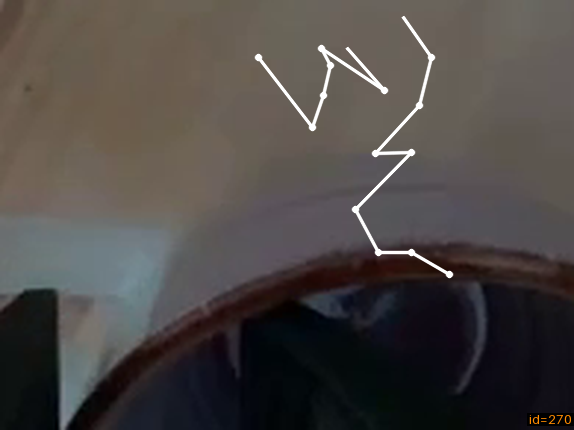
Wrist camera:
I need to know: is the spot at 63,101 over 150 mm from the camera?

Yes.

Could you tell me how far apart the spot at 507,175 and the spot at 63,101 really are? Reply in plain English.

~91 mm

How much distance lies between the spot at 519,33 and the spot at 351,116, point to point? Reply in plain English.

About 35 mm, straight-line.

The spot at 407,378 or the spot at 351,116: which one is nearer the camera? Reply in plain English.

The spot at 407,378 is the nearer one.

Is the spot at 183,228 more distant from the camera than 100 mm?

Yes.

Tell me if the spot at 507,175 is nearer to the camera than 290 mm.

Yes.

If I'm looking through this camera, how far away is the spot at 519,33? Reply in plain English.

195 mm.

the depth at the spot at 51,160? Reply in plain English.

I'd estimate 198 mm.

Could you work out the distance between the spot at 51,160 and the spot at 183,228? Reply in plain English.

Straight line: 32 mm.

